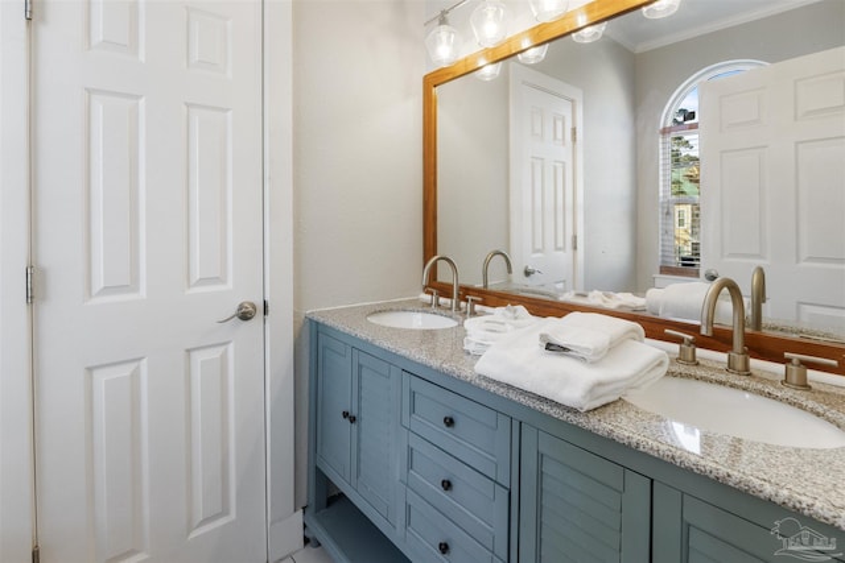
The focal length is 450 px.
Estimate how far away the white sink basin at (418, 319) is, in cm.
191.2
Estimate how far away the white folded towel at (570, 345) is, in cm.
93.7
